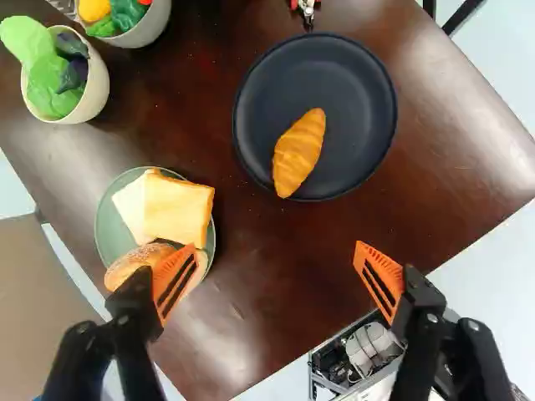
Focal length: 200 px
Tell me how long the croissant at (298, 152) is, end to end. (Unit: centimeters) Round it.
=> 14
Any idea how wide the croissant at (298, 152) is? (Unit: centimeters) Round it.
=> 7
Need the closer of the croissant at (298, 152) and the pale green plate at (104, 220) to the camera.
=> croissant
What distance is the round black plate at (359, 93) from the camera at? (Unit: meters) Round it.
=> 0.31
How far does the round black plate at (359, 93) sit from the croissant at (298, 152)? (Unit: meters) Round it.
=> 0.14
